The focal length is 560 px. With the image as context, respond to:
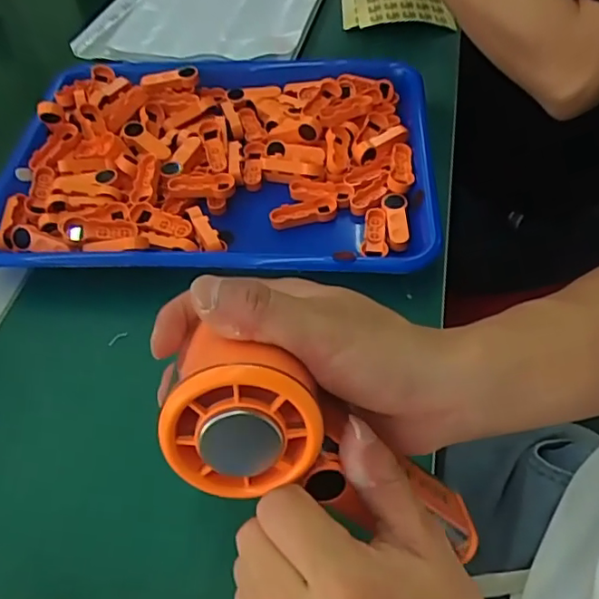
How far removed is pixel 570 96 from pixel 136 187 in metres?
0.346

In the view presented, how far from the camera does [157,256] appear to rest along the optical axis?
0.372m

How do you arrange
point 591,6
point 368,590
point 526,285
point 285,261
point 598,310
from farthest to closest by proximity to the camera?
point 526,285 > point 591,6 > point 285,261 > point 598,310 > point 368,590

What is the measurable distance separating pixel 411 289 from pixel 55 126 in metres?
0.309

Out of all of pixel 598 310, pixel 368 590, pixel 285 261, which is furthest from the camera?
pixel 285 261

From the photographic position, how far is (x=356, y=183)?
17.19 inches

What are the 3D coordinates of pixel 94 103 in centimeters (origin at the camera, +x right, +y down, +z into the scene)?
(-16.9, -16.1, 46.8)

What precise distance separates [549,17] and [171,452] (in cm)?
43.0

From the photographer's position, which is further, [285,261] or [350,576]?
[285,261]

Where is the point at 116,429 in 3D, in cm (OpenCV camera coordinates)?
(-11.0, 7.8, 33.3)

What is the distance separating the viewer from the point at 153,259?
0.372 meters

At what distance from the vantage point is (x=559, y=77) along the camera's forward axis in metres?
0.444

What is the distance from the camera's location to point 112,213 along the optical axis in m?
0.413

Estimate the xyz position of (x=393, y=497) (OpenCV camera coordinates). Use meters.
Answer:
(0.034, 0.072, 0.202)

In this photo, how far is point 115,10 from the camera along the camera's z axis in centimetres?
61.2

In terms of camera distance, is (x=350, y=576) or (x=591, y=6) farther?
(x=591, y=6)

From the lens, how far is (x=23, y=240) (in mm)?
394

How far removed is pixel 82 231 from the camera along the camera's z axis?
392 mm

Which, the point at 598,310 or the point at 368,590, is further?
the point at 598,310

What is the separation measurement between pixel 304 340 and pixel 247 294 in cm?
2.6

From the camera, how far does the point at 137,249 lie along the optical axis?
377mm

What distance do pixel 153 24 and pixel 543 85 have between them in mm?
381

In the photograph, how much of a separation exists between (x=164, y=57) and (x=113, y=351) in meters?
0.326
